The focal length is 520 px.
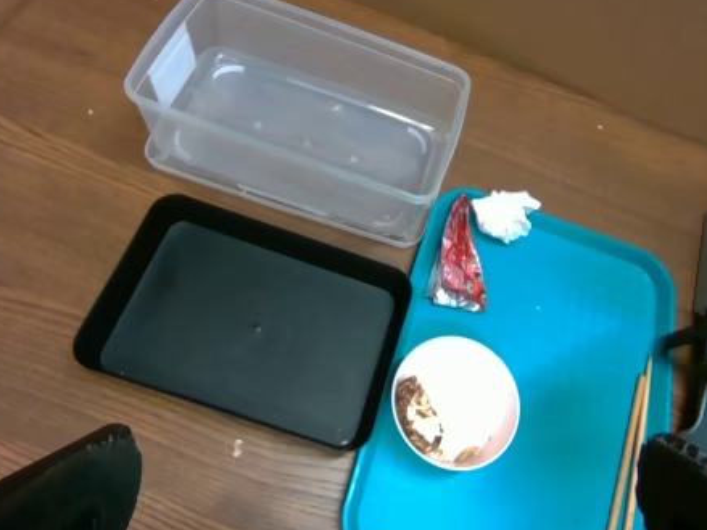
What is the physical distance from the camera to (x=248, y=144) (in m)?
0.500

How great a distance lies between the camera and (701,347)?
1.882 feet

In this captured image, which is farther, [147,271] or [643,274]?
[643,274]

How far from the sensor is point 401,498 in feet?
1.552

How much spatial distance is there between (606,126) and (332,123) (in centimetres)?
38.1

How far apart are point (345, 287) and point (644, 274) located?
36.3 cm

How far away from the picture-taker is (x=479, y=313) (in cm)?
55.9

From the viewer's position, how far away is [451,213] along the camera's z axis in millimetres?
580

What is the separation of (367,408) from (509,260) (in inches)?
9.31

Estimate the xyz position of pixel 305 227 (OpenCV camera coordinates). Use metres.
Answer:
(-0.052, -0.040, 0.580)

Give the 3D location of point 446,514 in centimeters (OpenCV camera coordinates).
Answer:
(8.6, 22.9, 47.2)

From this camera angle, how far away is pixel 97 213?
55.8 cm

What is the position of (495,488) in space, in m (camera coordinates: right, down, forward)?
(0.135, 0.213, 0.485)

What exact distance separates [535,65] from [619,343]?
398 mm

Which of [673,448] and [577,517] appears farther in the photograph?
[577,517]

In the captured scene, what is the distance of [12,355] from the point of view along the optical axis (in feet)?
1.608

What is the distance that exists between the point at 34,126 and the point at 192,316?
0.937 feet

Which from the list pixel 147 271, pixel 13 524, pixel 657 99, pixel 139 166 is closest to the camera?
pixel 13 524

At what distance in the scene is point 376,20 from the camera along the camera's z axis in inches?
28.73

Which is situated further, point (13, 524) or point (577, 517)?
point (577, 517)

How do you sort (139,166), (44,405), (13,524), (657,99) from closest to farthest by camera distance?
(13,524)
(44,405)
(139,166)
(657,99)

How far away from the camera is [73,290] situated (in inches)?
20.52

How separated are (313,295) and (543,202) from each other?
31.0 centimetres
